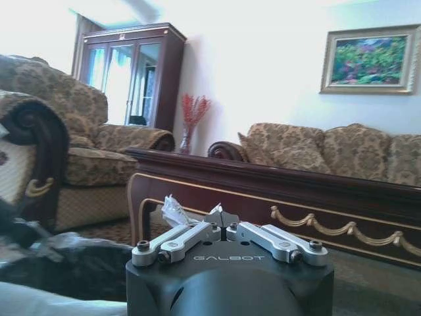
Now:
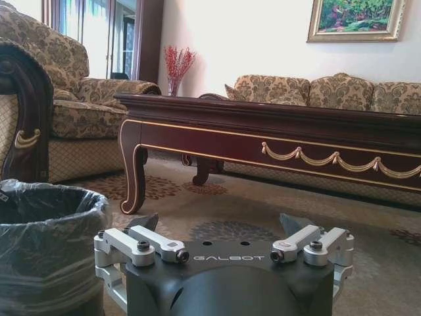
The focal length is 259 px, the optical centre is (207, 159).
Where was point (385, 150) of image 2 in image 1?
[406, 224]
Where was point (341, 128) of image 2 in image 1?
[356, 197]
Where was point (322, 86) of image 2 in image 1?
[336, 136]
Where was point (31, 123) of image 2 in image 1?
[45, 172]
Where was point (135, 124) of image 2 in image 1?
[145, 178]
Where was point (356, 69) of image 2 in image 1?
[370, 120]
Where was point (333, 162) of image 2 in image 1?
[349, 233]
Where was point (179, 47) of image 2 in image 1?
[195, 95]
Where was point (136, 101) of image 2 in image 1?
[146, 156]
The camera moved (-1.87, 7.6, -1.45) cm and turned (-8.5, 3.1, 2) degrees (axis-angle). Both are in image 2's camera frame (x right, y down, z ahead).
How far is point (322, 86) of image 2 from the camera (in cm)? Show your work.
In image 1: (336, 136)
Lens distortion: small
With the camera's turn undone = (336, 136) rotated by (8.5, -3.1, -2) degrees = (320, 93)
Parallax in y = 93 − 86 = 7 px, too small to triangulate
Estimated depth ≈ 241.0 cm
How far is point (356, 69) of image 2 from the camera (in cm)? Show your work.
In image 1: (370, 120)
Lens distortion: small
With the camera's turn undone = (370, 120) rotated by (8.5, -3.1, -2) degrees = (354, 76)
Parallax in y = 76 − 69 = 7 px, too small to triangulate
Estimated depth ≈ 252.6 cm
